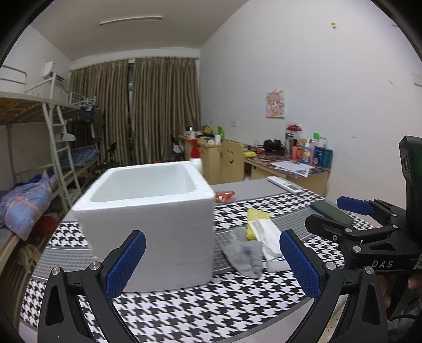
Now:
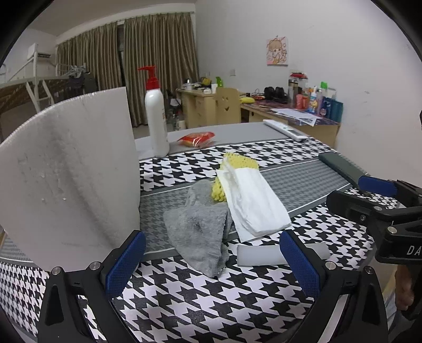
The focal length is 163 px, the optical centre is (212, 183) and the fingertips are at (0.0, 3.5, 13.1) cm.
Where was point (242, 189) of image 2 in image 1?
[265, 232]
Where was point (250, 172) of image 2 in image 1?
[266, 221]
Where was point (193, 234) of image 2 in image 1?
[244, 257]
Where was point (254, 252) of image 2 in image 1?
[276, 265]
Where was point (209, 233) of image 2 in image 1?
[255, 253]
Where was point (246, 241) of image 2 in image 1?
[269, 260]
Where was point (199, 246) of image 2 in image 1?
[247, 263]
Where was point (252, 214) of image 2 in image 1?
[272, 245]
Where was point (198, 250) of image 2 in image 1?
[246, 265]
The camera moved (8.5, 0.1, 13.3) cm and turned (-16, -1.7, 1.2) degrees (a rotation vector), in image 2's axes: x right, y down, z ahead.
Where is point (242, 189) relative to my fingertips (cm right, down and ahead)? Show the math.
Match in image 1: (265, 232)
Lens distortion: too large to triangulate
Estimated depth ~ 20.6 cm
Right of the camera = (x - centre x) * depth / focal length = (242 - 212) * 20.6 / 163 = 3.8 cm
Down from the camera = (y - centre y) * depth / focal length = (189 - 183) * 20.6 / 163 = 0.8 cm
Offset = (right, down, depth) - fingertips = (3.8, 0.8, 20.6) - (0.0, 3.5, 13.1) = (3.8, -2.7, 7.5) cm
Between the fingers? no
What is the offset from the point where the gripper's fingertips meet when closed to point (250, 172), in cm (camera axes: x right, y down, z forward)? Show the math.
Match in image 1: (266, 221)
Lens distortion: too large to triangulate
Estimated depth ~ 23.8 cm
Right of the camera ~ 5.7 cm
Down from the camera ~ -1.7 cm
Offset = (right, down, depth) - fingertips = (5.7, -1.7, 23.8) - (0.0, 3.5, 13.1) = (5.7, -5.2, 10.7) cm
Between the fingers? no
